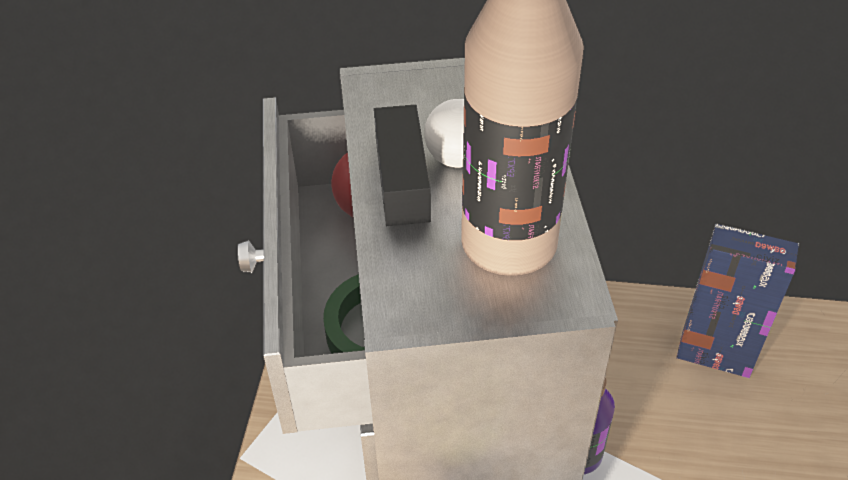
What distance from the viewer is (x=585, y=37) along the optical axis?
107.35 inches

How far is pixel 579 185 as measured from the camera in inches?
91.44

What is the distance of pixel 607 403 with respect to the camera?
96.9cm

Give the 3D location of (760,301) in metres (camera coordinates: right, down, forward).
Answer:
(0.363, 0.066, 1.023)

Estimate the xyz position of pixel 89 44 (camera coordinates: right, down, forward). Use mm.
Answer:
(-968, -566, 2743)

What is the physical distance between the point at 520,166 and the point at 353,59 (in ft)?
6.905

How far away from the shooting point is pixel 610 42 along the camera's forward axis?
2.709 metres

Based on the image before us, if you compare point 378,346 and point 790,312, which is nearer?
point 378,346

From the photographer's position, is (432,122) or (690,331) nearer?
(432,122)

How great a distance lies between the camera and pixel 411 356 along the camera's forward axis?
0.687 m

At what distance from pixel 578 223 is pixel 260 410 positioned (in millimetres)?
511

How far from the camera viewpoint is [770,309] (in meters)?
1.026

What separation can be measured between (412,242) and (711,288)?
0.435m

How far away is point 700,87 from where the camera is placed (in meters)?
2.567

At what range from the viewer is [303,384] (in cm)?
73.1

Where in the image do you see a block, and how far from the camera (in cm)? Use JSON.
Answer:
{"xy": [402, 165], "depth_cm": 75.1}

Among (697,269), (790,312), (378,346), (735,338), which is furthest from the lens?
(697,269)

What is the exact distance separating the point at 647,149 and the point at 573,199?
169.9 cm
